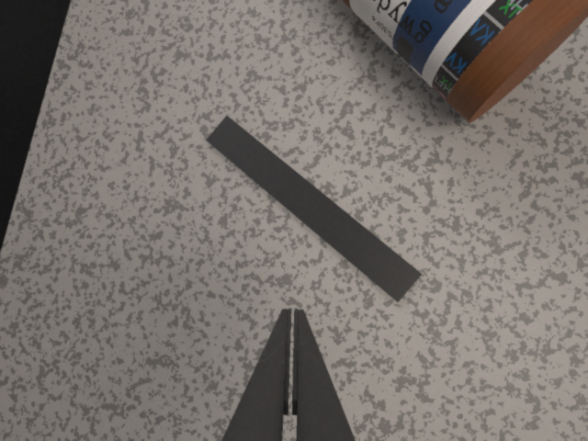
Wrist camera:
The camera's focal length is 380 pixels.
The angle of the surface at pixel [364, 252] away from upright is 90 deg.
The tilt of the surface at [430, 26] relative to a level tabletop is 54 deg.
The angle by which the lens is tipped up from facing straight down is 12 deg.
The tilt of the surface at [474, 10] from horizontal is 28 deg.
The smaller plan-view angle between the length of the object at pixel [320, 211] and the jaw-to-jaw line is 39 deg.
